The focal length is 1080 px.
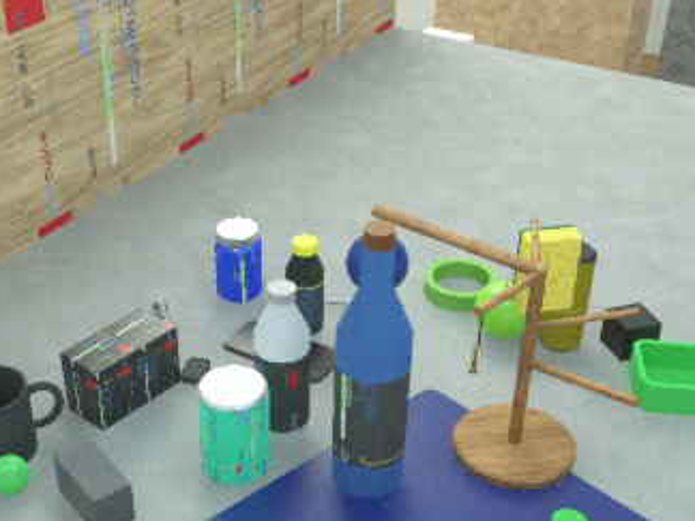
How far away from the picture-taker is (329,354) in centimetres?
132.4

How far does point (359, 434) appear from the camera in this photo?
3.541 ft

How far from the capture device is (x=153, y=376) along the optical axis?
1.237 meters

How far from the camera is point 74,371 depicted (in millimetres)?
1186

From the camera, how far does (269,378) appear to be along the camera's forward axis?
1149 millimetres

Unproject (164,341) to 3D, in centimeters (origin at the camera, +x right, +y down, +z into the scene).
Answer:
(-21.1, 9.4, 123.2)

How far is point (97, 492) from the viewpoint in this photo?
3.426 feet

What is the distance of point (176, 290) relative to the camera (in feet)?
4.771

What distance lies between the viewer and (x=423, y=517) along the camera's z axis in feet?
3.610

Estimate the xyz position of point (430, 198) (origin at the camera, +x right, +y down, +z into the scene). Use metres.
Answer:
(0.125, -0.094, 1.697)

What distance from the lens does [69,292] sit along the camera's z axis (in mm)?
1443
